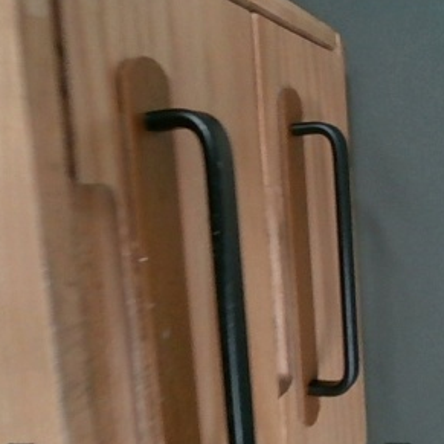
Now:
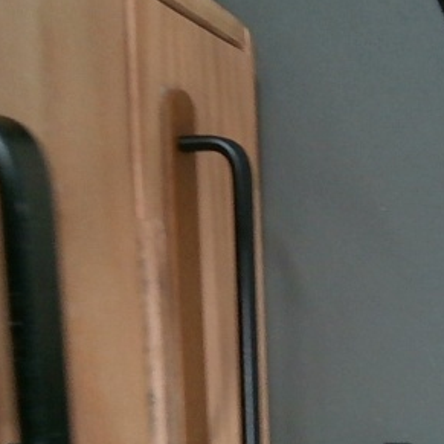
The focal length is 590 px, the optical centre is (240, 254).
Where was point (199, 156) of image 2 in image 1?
[305, 139]
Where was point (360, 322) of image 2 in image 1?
[440, 276]
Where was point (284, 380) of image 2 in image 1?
[375, 328]
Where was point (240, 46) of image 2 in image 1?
[332, 48]
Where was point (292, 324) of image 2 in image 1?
[380, 280]
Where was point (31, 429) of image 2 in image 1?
[226, 298]
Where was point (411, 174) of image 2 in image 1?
out of view
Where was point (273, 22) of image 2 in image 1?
[359, 26]
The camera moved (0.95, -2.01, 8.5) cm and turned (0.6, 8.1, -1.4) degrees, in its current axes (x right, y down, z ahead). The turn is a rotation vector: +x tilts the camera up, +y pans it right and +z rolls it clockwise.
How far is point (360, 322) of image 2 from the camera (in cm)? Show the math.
Same point in image 1: (440, 276)
Lens distortion: small
Without the rotation = (440, 276) rotated by (-0.6, -8.1, 1.4) degrees = (350, 285)
Parallax in y = 285 - 322 = -37 px
Pixels from centre = 285 - 254 = 31 px
Depth = (focal length · move down - pixels from centre · move ahead) / parallax = (590 · (-2.01) - 31 · 8.5) / (-37) = (-1185.9 - 263.5) / (-37) = -1449.4 / (-37) = 39.2 cm
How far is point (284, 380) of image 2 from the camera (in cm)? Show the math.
Same point in image 1: (375, 328)
Lens distortion: small
Without the rotation = (375, 328) rotated by (-0.6, -8.1, 1.4) degrees = (288, 335)
Parallax in y = 335 - 380 = -45 px
Pixels from centre = 335 - 254 = 81 px
Depth = (focal length · move down - pixels from centre · move ahead) / parallax = (590 · (-2.01) - 81 · 8.5) / (-45) = (-1185.9 - 688.5) / (-45) = -1874.4 / (-45) = 41.7 cm
